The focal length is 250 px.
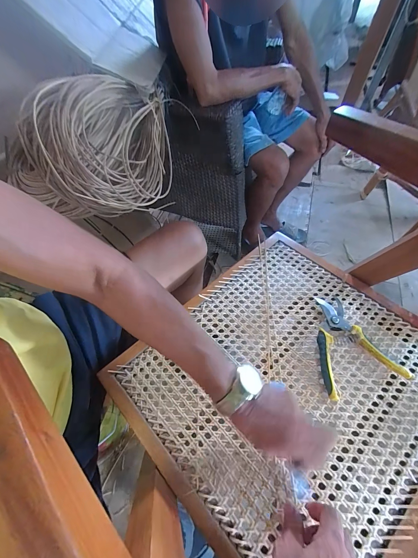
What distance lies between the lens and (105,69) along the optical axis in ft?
1.881

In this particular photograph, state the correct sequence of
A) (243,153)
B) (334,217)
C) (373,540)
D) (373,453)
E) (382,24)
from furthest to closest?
(382,24), (334,217), (243,153), (373,453), (373,540)

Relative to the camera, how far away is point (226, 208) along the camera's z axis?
94.3 centimetres

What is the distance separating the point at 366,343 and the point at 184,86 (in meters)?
0.786

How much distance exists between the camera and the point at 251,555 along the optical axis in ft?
0.973

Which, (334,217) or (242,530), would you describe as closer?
(242,530)

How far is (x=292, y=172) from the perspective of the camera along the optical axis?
965mm

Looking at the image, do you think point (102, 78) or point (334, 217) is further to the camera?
point (334, 217)

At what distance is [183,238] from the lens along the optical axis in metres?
0.553

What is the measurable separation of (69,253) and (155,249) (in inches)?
11.40

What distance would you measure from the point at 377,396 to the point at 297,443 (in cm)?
19.2

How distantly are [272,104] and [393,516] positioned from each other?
0.920 m

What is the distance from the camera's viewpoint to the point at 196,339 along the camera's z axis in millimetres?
317

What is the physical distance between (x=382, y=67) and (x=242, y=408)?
85.28 inches

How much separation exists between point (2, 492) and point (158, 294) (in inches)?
8.36

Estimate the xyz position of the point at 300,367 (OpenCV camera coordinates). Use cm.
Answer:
(15.8, 15.3, 42.1)

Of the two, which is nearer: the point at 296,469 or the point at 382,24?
the point at 296,469

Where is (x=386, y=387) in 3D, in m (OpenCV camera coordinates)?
(0.289, 0.176, 0.396)

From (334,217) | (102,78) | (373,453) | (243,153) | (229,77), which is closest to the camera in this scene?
(373,453)

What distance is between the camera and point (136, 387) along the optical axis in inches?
16.34

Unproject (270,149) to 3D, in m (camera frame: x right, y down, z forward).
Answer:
(0.175, -0.365, 0.714)

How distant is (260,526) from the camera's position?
311 millimetres

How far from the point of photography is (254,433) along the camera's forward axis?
30.3 cm
